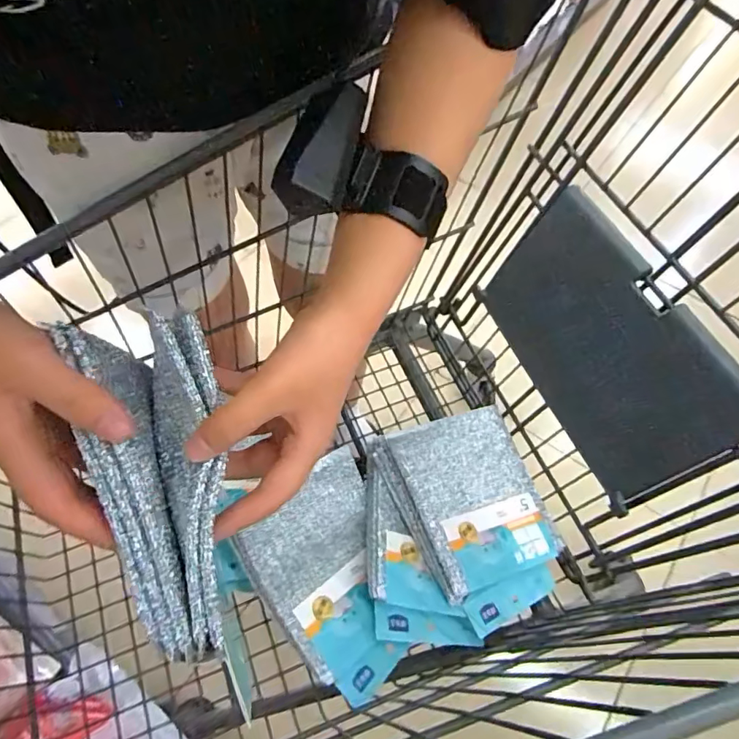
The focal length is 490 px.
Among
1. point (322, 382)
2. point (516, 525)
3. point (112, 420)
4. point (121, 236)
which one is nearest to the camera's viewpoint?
point (112, 420)

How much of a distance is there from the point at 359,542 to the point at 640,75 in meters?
0.492

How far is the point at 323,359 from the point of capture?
251mm

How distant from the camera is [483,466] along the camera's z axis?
54.9cm

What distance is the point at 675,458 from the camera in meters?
0.412

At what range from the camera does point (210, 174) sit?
425 mm

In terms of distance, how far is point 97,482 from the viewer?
0.224 m

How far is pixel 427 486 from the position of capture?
509 mm

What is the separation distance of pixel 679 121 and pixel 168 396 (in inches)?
16.68

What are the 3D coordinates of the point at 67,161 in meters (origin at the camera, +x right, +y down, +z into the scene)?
(-0.239, -0.164, 0.385)

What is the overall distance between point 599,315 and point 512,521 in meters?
0.233

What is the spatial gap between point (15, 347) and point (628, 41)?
1.599ft

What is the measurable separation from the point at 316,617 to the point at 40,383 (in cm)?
34.5

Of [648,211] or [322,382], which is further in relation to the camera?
[648,211]

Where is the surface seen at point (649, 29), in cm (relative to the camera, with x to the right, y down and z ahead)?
(22.1, -26.8, 38.4)

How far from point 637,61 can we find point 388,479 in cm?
43.6

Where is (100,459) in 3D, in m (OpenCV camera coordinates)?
(-0.125, 0.042, 0.225)

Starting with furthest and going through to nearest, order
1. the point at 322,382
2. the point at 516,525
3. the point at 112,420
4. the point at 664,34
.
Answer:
1. the point at 516,525
2. the point at 664,34
3. the point at 322,382
4. the point at 112,420

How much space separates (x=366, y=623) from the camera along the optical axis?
476mm

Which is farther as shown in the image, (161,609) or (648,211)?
(648,211)

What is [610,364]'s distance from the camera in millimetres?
447

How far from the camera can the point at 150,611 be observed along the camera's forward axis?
21.4 centimetres

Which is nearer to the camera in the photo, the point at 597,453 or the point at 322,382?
the point at 322,382
